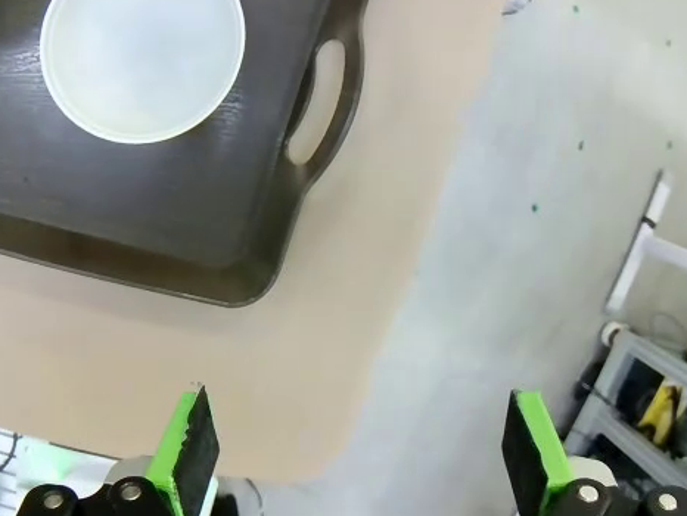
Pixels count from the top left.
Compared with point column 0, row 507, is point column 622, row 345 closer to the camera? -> No.
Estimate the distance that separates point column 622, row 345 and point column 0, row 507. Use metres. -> Approximately 1.82 m.
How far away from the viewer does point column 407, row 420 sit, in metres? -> Approximately 1.64 m.
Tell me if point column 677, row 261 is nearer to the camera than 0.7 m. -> No.
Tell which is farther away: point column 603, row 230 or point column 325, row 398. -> Point column 603, row 230.
